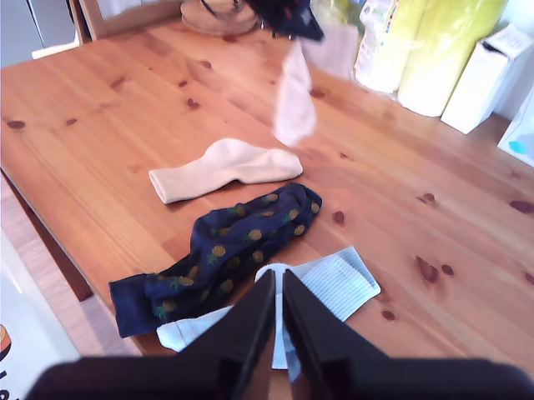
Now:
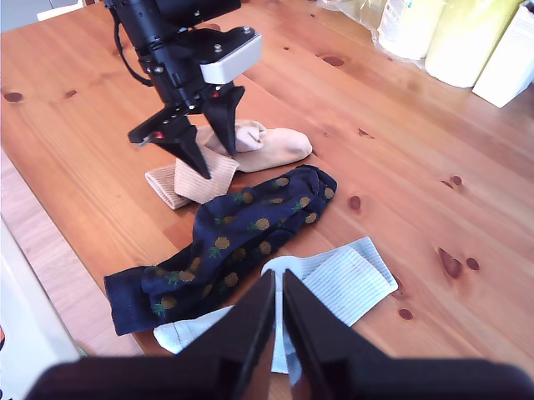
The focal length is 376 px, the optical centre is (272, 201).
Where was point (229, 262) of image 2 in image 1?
[224, 269]
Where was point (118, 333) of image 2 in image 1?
[122, 335]
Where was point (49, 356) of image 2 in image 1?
[54, 358]
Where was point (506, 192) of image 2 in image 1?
[474, 207]
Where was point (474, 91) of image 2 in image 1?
[442, 119]
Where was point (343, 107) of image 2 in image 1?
[325, 134]
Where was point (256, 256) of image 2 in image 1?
[249, 264]
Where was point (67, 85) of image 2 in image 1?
[67, 114]
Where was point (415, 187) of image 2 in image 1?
[393, 202]
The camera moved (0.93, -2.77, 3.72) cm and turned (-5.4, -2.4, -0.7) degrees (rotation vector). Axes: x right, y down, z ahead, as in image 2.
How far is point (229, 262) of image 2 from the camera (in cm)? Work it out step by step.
In image 1: (224, 269)
Lens distortion: small
With the camera's turn undone = (224, 269) rotated by (5.4, 2.4, 0.7) degrees = (240, 232)
Shift in y = 232 − 262 = -30 px
Pixels from centre = 232 − 201 = 31 px
Depth = (focal length × move down − pixels from centre × move ahead) / shift = (376 × (-2.77) − 31 × 3.72) / (-30) = (-1041.52 − 115.32) / (-30) = -1156.84 / (-30) = 38.6 cm
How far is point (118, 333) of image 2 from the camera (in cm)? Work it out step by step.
In image 1: (122, 335)
Lens distortion: small
With the camera's turn undone = (122, 335) rotated by (5.4, 2.4, 0.7) degrees = (143, 293)
Shift in y = 293 − 333 = -40 px
Pixels from centre = 293 − 201 = 92 px
Depth = (focal length × move down − pixels from centre × move ahead) / shift = (376 × (-2.77) − 92 × 3.72) / (-40) = (-1041.52 − 342.24) / (-40) = -1383.76 / (-40) = 34.6 cm
